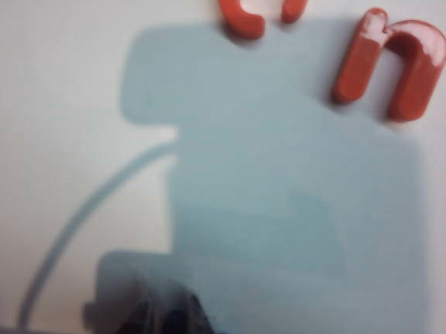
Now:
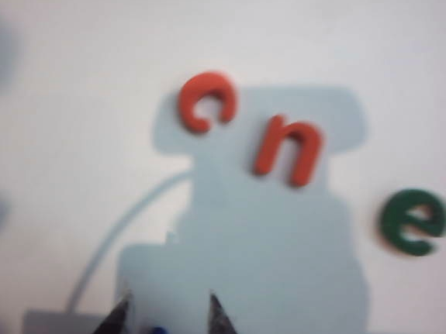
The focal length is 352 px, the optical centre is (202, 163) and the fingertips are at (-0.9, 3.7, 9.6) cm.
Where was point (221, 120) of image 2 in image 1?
[283, 19]
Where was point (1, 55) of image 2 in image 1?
out of view
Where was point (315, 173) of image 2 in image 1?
[430, 103]
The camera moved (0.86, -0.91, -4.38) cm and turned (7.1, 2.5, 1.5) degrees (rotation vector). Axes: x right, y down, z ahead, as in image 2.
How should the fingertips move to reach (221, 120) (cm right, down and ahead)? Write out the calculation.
Same point in image 1: (283, 19)
Lens distortion: small
Without the rotation = (283, 19) rotated by (-7.1, -2.5, -1.5) degrees = (261, 67)
Disparity in y = 67 - 120 = -53 px
Pixels from centre = 67 - 163 = -96 px
Depth = (focal length × move down - pixels from centre × move ahead) / disparity = (352 × (-0.91) - (-96) × (-4.38)) / (-53) = (-320.32 - 420.48) / (-53) = -740.8 / (-53) = 14.0 cm
Right of the camera = (x - centre x) × depth / focal length = (221 - 202) × 14.0 / 352 = 0.8 cm
Down from the camera = (y - centre y) × depth / focal length = (120 - 163) × 14.0 / 352 = -1.7 cm
From the fingertips = (right, down, depth) - fingertips = (0.8, -1.7, 14.0) - (-0.9, 3.7, 9.6) = (1.7, -5.4, 4.4) cm
Would closing now pinch that exact spot? no
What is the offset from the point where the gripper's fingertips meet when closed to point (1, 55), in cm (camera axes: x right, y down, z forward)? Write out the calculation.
Same point in image 1: out of view, so can't triangulate
Depth ≈ 15.6 cm
Right of the camera = (x - centre x) × depth / focal length = (1 - 202) × 15.6 / 352 = -8.9 cm
Down from the camera = (y - centre y) × depth / focal length = (55 - 163) × 15.6 / 352 = -4.8 cm
From the fingertips = (right, down, depth) - fingertips = (-8.9, -4.8, 15.6) - (-0.9, 3.7, 9.6) = (-8.0, -8.5, 6.0) cm
Would closing now pinch that exact spot? no
